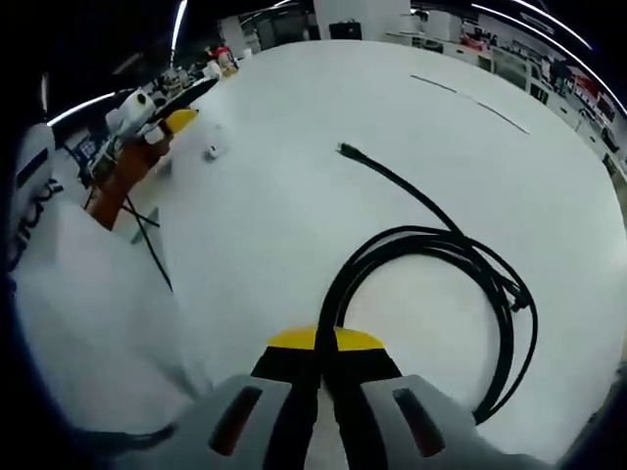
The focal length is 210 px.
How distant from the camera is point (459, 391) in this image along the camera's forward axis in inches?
3.42

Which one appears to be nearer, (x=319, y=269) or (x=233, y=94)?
(x=319, y=269)

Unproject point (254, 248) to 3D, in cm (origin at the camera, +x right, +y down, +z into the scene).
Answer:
(-5.9, 0.8, 16.5)

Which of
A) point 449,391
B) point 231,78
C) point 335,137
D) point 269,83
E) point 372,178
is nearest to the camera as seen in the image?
point 449,391

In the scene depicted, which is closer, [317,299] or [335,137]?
[317,299]

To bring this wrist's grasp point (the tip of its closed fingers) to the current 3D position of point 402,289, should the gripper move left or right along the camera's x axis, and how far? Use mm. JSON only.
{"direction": "right", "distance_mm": 41}

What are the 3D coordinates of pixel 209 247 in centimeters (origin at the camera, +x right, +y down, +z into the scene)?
(-10.9, 0.8, 17.3)

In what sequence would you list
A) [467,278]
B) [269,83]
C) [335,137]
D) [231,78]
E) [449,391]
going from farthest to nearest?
[231,78] > [269,83] > [335,137] > [467,278] > [449,391]

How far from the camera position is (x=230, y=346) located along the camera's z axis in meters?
0.126

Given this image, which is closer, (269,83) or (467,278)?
(467,278)

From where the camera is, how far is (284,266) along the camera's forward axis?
0.500 ft

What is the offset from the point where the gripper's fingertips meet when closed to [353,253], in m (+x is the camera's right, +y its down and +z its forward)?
(0.009, -0.045, 0.022)

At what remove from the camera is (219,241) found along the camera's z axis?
17.4 cm

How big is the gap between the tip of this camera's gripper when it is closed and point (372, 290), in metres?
0.030

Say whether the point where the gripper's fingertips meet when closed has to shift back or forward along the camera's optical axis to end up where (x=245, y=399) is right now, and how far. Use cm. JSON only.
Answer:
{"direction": "back", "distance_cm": 7.9}

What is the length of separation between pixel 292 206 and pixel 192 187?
0.158 m

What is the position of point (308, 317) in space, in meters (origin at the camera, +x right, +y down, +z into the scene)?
(-0.011, 0.052, 0.131)

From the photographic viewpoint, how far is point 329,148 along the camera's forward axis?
216 mm

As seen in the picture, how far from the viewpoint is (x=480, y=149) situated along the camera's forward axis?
0.191 m

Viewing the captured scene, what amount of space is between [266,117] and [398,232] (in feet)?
0.922

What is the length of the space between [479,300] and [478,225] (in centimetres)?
6.6

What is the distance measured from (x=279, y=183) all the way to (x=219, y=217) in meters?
0.070

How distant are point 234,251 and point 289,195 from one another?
71mm

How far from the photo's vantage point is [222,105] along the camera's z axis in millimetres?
393

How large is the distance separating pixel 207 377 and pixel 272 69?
832 millimetres

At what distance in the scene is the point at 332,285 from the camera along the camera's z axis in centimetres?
13.6

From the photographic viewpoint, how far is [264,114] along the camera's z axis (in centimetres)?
29.9
